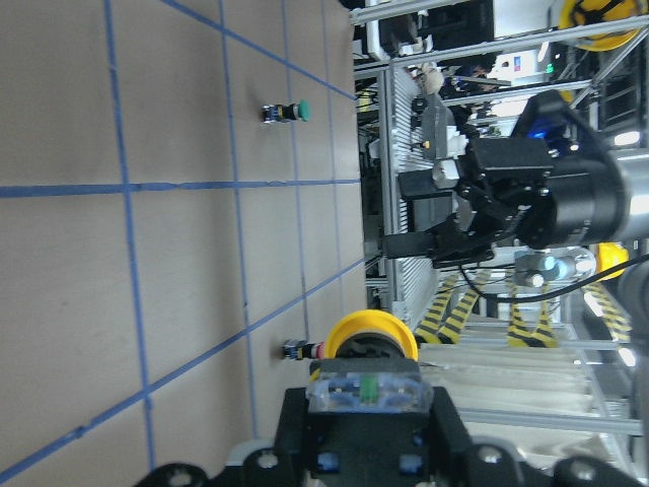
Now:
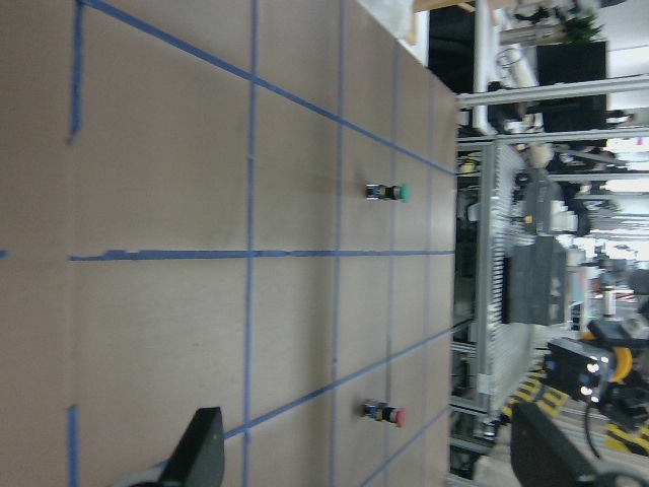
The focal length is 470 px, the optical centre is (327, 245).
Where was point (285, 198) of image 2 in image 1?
[163, 119]
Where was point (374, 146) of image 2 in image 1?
[266, 61]
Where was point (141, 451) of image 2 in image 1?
[9, 443]
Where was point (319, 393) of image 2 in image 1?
[232, 341]
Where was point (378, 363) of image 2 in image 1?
[294, 301]
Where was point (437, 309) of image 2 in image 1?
[348, 241]
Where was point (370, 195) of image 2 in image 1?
[267, 117]
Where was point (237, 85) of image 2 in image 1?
out of view
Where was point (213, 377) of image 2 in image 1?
[97, 340]
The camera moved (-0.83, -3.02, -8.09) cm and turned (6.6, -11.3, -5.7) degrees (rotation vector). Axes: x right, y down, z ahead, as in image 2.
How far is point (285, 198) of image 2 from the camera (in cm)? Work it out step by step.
In image 1: (163, 119)
Lens distortion: small
Corrected for the turn = (163, 119) rotated by (-6.6, 11.3, 5.7) degrees = (274, 170)
Parallax in y = 170 - 198 = -28 px
Pixels from centre = 170 - 245 = -75 px
Depth = (focal length * move down - pixels from centre * move ahead) / parallax = (470 * (-3.02) - (-75) * (-8.09)) / (-28) = (-1419.4 - 606.75) / (-28) = -2026.15 / (-28) = 72.4 cm
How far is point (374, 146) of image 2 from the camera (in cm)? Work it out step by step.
In image 1: (266, 61)
Lens distortion: small
Corrected for the turn = (266, 61) rotated by (-6.6, 11.3, 5.7) degrees = (375, 121)
Parallax in y = 121 - 146 = -25 px
Pixels from centre = 121 - 245 = -124 px
Depth = (focal length * move down - pixels from centre * move ahead) / parallax = (470 * (-3.02) - (-124) * (-8.09)) / (-25) = (-1419.4 - 1003.16) / (-25) = -2422.56 / (-25) = 96.9 cm
